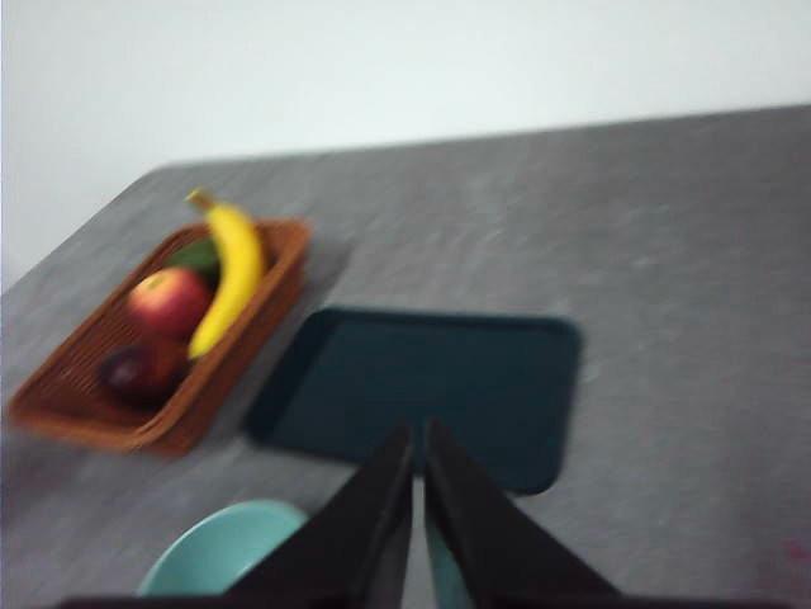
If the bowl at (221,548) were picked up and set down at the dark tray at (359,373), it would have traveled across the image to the right.
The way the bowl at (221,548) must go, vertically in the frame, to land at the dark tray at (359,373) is up.
